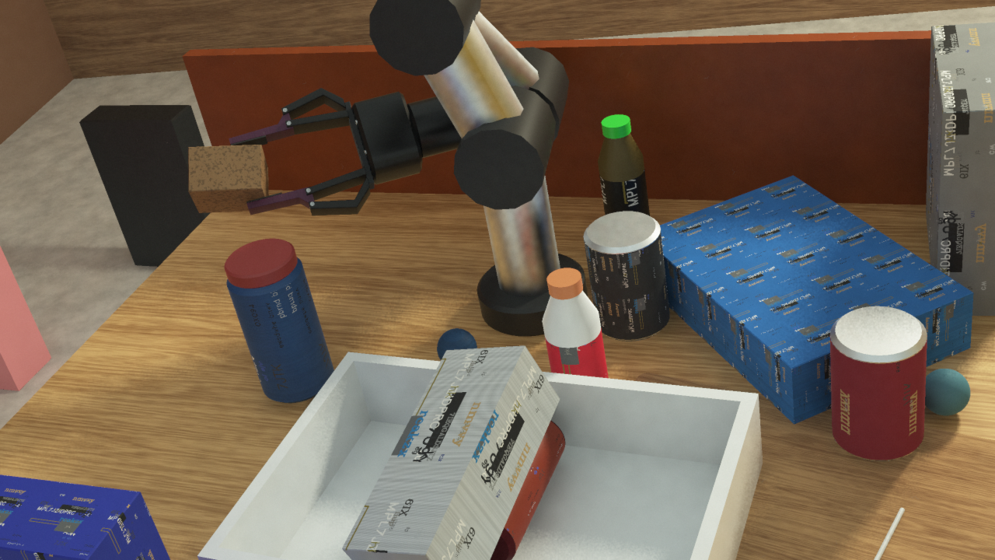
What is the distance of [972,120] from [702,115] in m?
0.36

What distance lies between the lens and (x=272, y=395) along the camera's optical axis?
1.19m

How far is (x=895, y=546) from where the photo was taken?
919 mm

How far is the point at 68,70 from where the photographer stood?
159.30 inches

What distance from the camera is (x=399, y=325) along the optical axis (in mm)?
1283

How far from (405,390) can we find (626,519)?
24.5cm

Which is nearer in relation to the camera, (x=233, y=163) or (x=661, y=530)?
(x=661, y=530)

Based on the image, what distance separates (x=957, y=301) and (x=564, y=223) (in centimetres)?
48.0

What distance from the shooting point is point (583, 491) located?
3.348 feet

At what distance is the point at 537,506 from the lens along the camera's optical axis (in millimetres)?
1015

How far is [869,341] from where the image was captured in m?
0.95

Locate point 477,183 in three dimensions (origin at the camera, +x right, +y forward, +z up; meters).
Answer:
(-0.019, 1.142, 0.091)

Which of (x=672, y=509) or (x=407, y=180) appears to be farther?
(x=407, y=180)

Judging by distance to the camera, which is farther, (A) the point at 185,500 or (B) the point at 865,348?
(A) the point at 185,500

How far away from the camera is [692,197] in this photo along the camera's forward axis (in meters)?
1.40

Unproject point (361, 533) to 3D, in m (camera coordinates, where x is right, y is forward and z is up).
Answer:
(-0.100, 0.887, -0.186)

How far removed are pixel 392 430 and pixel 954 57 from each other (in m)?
0.62
